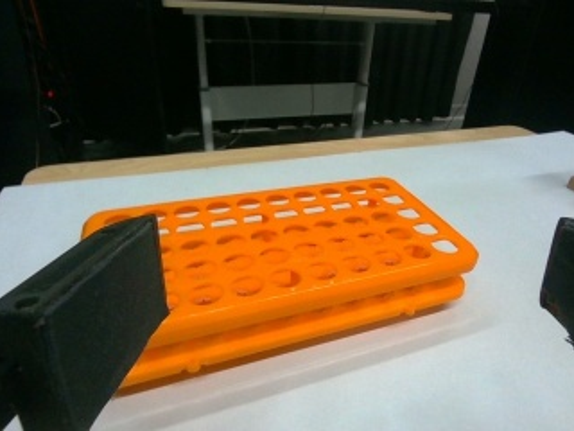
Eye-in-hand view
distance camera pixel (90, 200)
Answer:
38.7 centimeters
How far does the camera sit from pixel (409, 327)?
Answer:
25.6 centimeters
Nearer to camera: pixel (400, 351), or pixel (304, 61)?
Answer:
Pixel (400, 351)
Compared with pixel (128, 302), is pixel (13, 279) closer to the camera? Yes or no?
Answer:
No
